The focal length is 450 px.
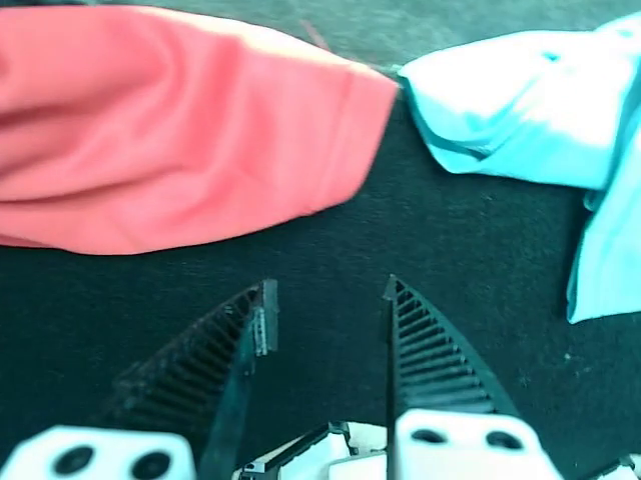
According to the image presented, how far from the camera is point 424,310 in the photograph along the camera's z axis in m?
0.12

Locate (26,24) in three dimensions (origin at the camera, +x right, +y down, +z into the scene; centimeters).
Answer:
(-9.7, -7.2, 15.5)

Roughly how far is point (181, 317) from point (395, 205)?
0.12 meters

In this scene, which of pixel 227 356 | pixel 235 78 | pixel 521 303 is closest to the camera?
pixel 227 356

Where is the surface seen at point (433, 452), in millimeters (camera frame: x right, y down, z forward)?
(20, 35, 73)

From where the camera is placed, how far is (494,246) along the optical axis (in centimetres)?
22.2

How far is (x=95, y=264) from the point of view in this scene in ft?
0.71

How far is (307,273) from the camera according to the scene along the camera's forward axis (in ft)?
0.73

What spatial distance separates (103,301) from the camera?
8.98 inches

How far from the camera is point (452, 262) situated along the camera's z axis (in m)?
0.22

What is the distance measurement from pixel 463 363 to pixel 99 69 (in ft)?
0.49

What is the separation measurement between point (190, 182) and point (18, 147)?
6.5 cm

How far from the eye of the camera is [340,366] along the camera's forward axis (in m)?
0.25

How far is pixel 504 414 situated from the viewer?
0.08m

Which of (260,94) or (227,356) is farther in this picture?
(260,94)

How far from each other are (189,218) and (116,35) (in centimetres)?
7.3

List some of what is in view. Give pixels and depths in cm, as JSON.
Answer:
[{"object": "red shirt", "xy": [170, 131], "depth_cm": 17.3}, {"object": "light blue shirt", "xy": [521, 101], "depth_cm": 18.7}]

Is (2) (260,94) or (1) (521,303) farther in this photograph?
(1) (521,303)
